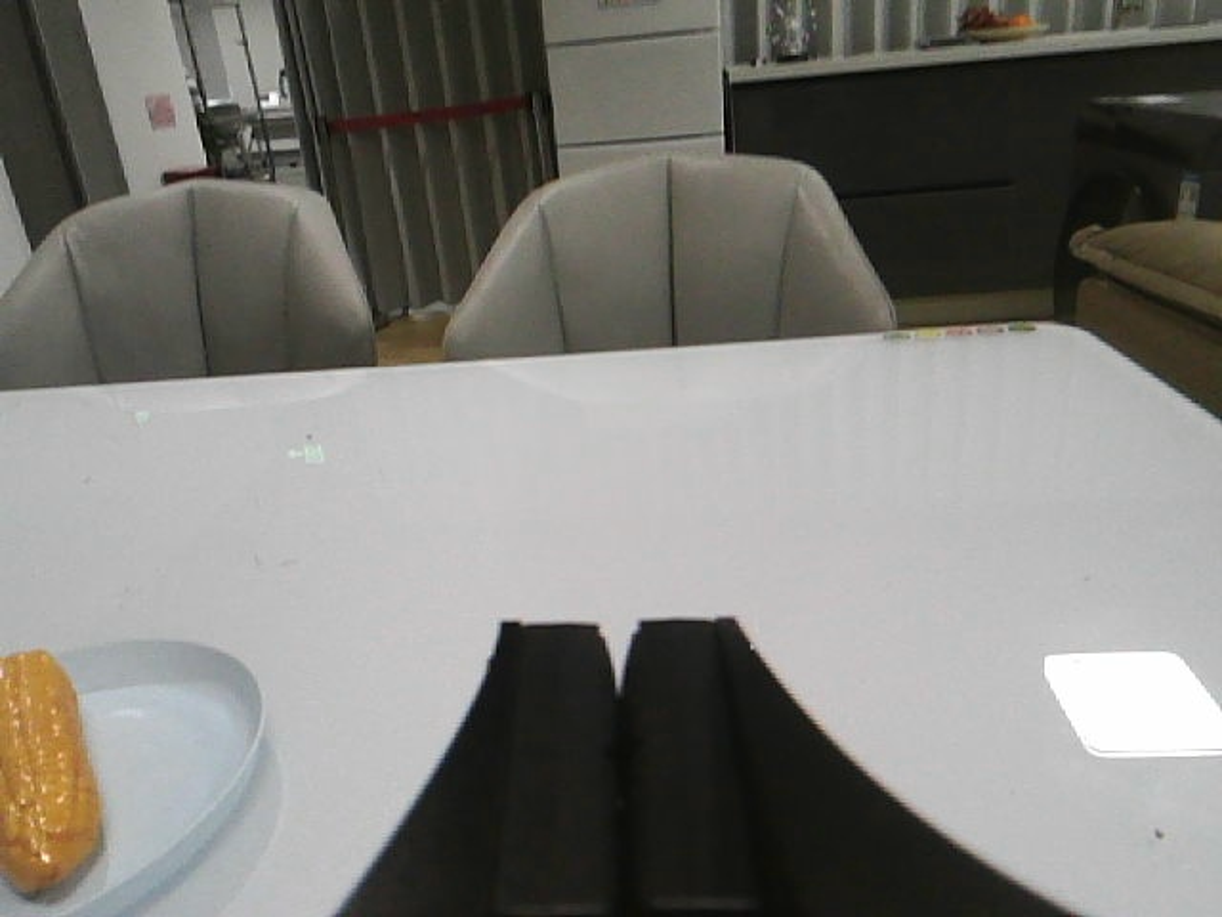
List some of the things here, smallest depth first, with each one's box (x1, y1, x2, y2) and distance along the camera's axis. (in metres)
- yellow corn: [0, 650, 101, 894]; 0.345 m
- white square paper: [1044, 651, 1222, 757]; 0.389 m
- fruit plate: [0, 642, 263, 917]; 0.426 m
- beige chair: [443, 155, 895, 359]; 1.058 m
- beige chair: [0, 180, 376, 390]; 1.212 m

